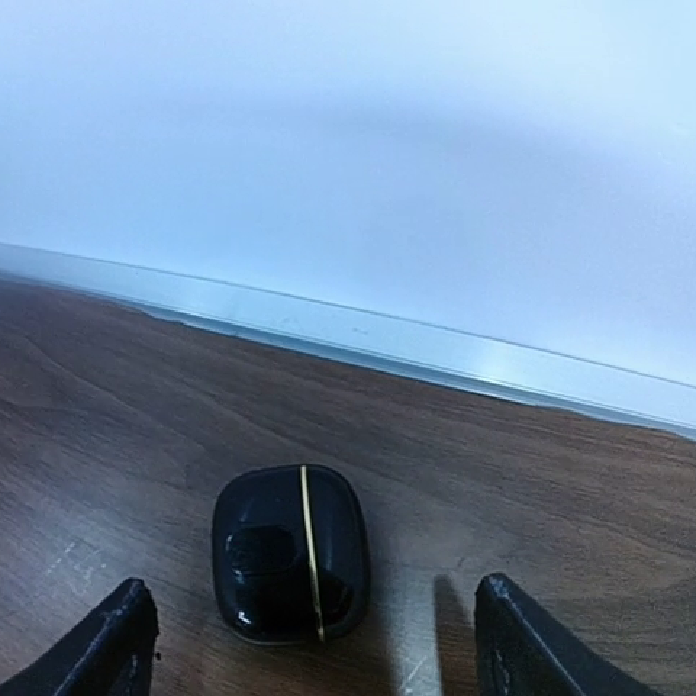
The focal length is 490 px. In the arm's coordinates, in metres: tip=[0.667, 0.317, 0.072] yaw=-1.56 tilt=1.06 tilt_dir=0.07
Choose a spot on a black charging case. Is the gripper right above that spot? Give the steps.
Black charging case: at (292, 564)
Spot straight below the gripper: (327, 620)
Error right in the picture ~ -0.009 m
Error up in the picture ~ 0.015 m
Picture right, in the arm's axes = (cos(yaw), sin(yaw)) = (cos(-1.56), sin(-1.56)) = (0.011, -1.000)
Picture up, in the arm's axes = (-sin(yaw), cos(yaw)) = (1.000, 0.011)
Move = error right * picture right + error up * picture up = -0.009 * (0.011, -1.000) + 0.015 * (1.000, 0.011) = (0.015, 0.009) m
Goal = tip + move = (0.667, 0.317) + (0.015, 0.009) = (0.682, 0.326) m
Distance to move = sqrt(0.015**2 + 0.009**2) = 0.017 m
Lined up (within 0.02 m)? 0.017 < 0.02, so yes
